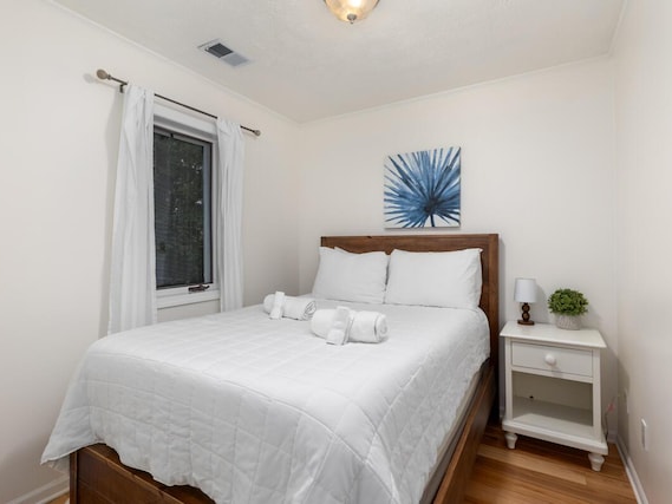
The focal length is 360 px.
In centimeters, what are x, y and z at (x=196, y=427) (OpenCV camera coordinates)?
(-44, 56, 114)

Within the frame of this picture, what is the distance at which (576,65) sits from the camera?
2.39 metres

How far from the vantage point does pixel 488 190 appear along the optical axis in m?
2.69

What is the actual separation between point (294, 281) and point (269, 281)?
1.25 feet

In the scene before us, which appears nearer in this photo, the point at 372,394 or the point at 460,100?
the point at 372,394

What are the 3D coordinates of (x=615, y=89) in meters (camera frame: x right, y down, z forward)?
(1.73, -1.01, 2.23)

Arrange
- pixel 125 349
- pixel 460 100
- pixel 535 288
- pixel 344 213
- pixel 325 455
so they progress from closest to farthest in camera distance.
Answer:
1. pixel 325 455
2. pixel 125 349
3. pixel 535 288
4. pixel 460 100
5. pixel 344 213

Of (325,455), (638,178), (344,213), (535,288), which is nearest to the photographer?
(325,455)

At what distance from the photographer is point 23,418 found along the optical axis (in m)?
1.72

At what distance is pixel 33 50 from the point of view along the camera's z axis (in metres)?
1.74

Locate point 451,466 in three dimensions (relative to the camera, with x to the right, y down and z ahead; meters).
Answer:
(0.46, 0.86, 1.44)

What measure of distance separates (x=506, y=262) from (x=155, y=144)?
258cm

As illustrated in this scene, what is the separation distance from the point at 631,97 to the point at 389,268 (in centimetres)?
171

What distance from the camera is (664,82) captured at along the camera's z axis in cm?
135

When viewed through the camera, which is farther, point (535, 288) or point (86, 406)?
point (535, 288)

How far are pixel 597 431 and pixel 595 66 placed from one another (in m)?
2.22

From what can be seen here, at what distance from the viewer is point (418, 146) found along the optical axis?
9.69ft

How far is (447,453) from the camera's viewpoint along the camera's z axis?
150 centimetres

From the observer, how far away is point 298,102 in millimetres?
3055

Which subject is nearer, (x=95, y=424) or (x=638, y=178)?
(x=95, y=424)

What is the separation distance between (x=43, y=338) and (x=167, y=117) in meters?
1.46

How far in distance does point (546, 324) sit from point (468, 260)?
68cm

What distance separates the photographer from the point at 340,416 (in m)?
0.93
